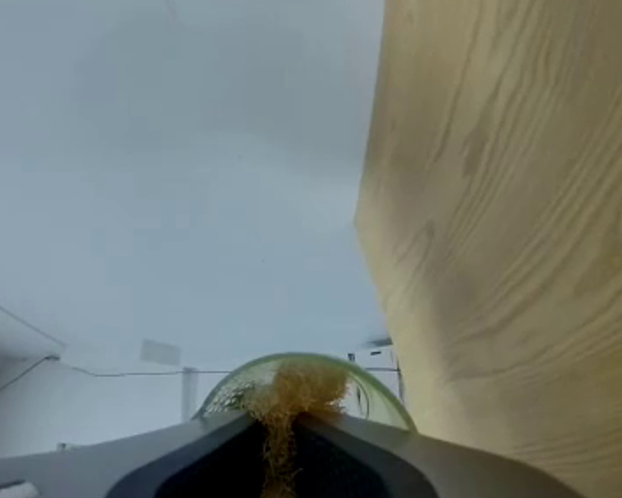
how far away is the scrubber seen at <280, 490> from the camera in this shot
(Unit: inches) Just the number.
3.3
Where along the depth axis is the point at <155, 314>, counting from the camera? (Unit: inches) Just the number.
32.9
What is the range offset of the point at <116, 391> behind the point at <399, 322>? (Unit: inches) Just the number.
20.0
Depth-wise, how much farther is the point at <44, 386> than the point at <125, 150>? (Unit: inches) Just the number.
19.4
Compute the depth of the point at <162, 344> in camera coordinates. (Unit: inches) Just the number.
40.5
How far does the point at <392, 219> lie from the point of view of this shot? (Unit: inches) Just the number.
17.6
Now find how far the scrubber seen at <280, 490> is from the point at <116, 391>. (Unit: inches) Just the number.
54.8
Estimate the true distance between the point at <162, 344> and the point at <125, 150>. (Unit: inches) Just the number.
36.8
